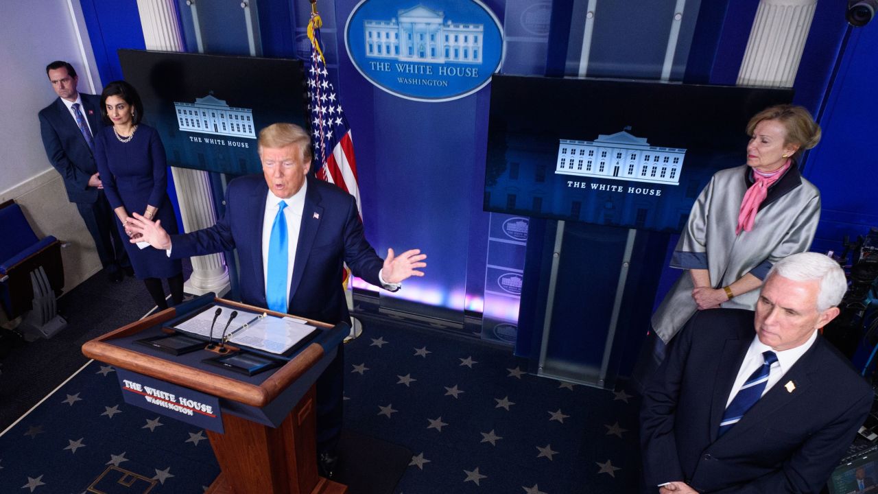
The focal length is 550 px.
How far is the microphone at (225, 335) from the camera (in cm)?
210.2
